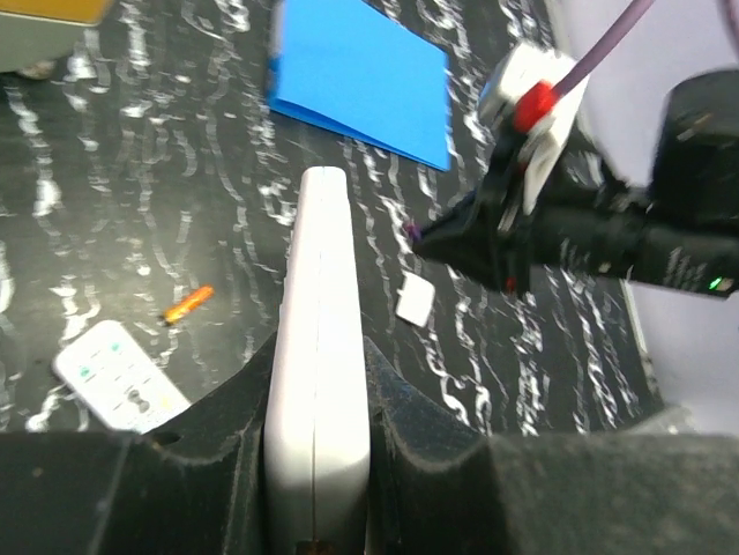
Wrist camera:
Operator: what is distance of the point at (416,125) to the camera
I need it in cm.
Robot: approximately 56.6 centimetres
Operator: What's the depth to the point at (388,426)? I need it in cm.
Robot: approximately 8.1 centimetres
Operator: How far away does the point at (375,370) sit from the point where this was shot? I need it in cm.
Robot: approximately 11.0 centimetres
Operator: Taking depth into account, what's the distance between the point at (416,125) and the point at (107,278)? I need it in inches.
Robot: approximately 14.4 inches
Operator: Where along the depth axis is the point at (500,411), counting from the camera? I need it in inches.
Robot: approximately 22.3 inches
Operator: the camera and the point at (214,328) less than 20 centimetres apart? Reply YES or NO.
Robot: NO
